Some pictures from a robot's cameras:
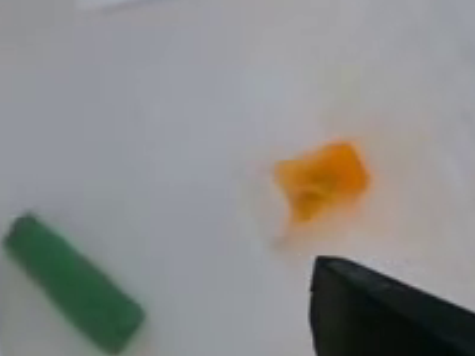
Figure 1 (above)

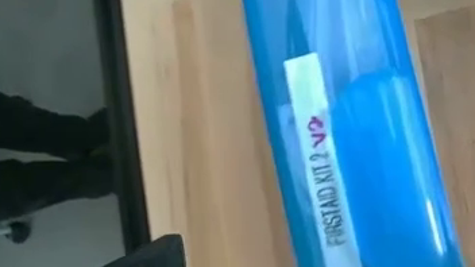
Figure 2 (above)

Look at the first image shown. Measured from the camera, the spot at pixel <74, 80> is 54.6 centimeters away.
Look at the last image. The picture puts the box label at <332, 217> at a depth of 10.5 centimeters.
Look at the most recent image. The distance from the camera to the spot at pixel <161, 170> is 29.3 centimeters.
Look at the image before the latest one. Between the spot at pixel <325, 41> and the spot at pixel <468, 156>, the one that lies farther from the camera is the spot at pixel <325, 41>.
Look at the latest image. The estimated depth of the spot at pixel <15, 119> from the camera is 101.8 centimeters.
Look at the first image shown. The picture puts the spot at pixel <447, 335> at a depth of 8.6 centimeters.
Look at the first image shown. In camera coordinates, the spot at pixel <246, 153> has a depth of 55.9 centimeters.
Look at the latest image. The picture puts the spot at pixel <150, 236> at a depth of 29.1 centimeters.
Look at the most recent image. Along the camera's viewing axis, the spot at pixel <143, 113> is 30.3 centimeters out.
